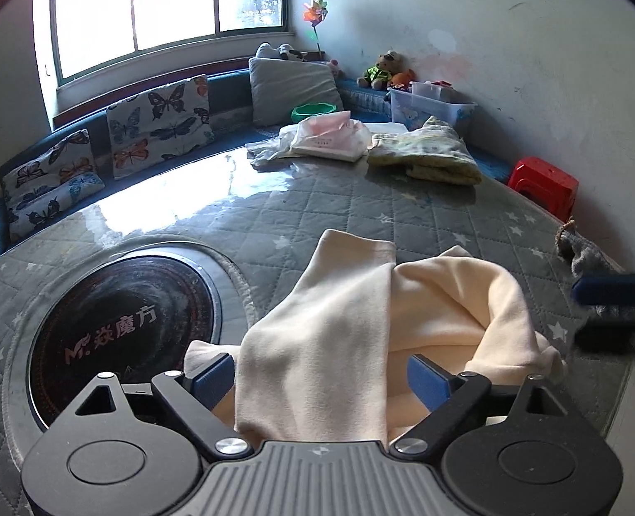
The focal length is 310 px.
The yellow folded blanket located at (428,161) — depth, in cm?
43.6 centimeters
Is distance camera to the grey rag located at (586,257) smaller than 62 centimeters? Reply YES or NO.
YES
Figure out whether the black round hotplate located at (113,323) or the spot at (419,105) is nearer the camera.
the black round hotplate located at (113,323)
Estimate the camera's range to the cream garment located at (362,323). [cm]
19.3 centimeters
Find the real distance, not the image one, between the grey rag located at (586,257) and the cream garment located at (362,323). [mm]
305 millimeters
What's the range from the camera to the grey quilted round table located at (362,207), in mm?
386 millimeters
